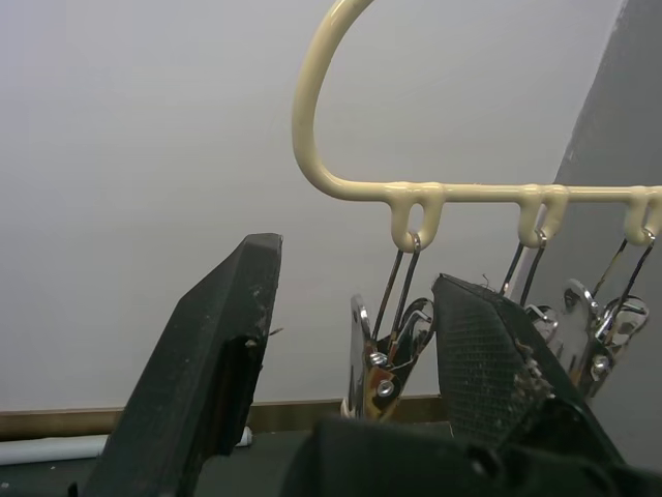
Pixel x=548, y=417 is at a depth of 6.1 centimetres.
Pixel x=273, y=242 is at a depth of 8.8 centimetres.
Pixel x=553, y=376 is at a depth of 6.5 centimetres.
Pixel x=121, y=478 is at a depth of 4.6 centimetres.
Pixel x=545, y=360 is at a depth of 6.8 centimetres.
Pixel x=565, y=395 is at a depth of 6.2 centimetres.
